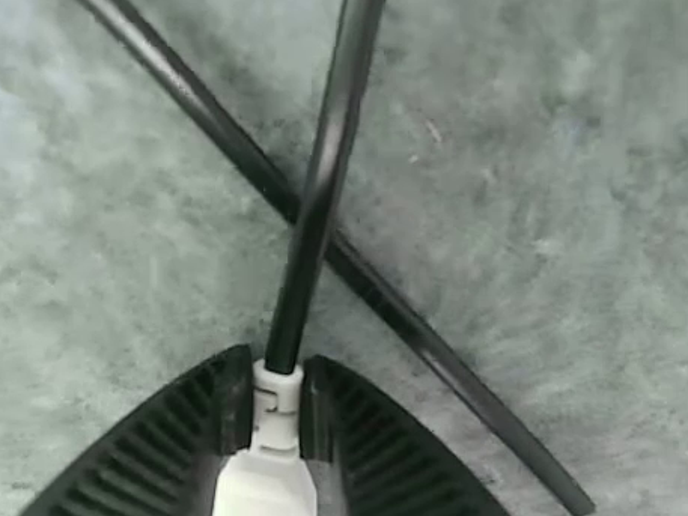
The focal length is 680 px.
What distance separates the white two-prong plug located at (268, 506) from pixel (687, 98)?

Approx. 0.099 metres

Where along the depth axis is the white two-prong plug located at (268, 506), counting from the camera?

Approx. 0.126 metres

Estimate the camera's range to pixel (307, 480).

Approx. 0.126 metres

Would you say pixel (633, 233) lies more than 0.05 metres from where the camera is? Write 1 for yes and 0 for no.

1

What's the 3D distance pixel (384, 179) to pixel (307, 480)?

Approx. 0.058 metres

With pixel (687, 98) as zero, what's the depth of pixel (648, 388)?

Approx. 0.020 metres

